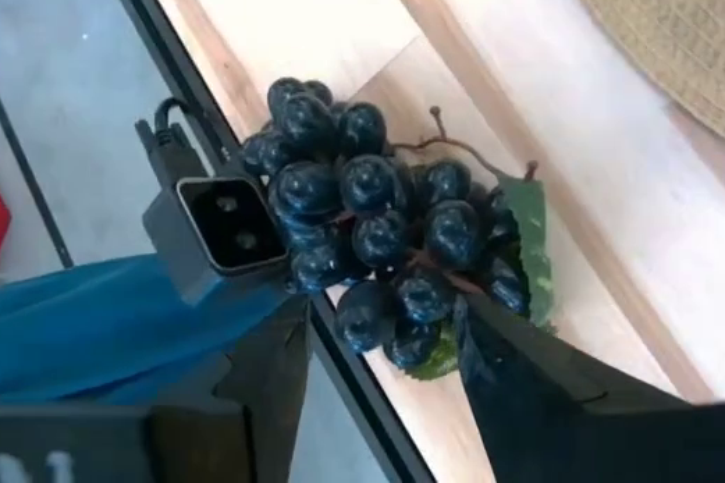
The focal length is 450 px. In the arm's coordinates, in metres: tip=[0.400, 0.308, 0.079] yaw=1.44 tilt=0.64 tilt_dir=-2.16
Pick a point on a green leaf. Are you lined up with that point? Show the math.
Green leaf: at (525, 195)
Spot straight below the gripper: (428, 294)
Offset right in the picture ≈ 0.020 m
Offset up in the picture ≈ 0.029 m
Picture right, in the arm's axes = (cos(yaw), sin(yaw)) = (cos(1.44), sin(1.44)) = (0.130, 0.991)
Picture up, in the arm's axes = (-sin(yaw), cos(yaw)) = (-0.991, 0.130)
Move = offset right * picture right + offset up * picture up = 0.020 * (0.130, 0.991) + 0.029 * (-0.991, 0.130) = (-0.026, 0.024) m
Goal = tip + move = (0.400, 0.308) + (-0.026, 0.024) = (0.374, 0.332) m
Distance to move = sqrt((-0.026)^2 + 0.024^2) = 0.035 m
Lined up (within 0.02 m)? 0.035 >= 0.02, so no
